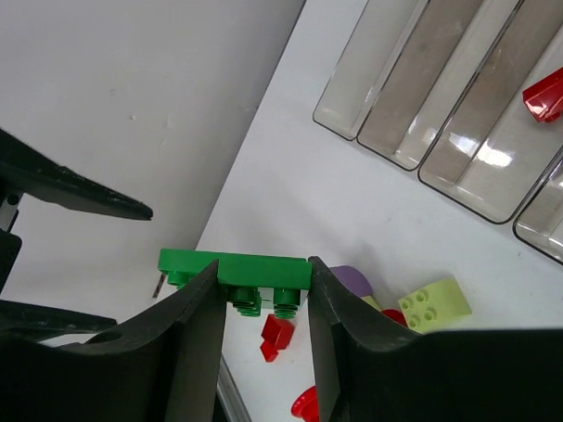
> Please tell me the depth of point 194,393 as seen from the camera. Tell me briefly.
Seen from the camera, point 194,393 lies at a depth of 8.5 centimeters.
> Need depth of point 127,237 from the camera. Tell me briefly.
Point 127,237 lies at roughly 70.7 centimeters from the camera.
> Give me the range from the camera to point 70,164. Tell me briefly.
Along the camera's viewing axis, point 70,164 is 59.3 centimeters out.
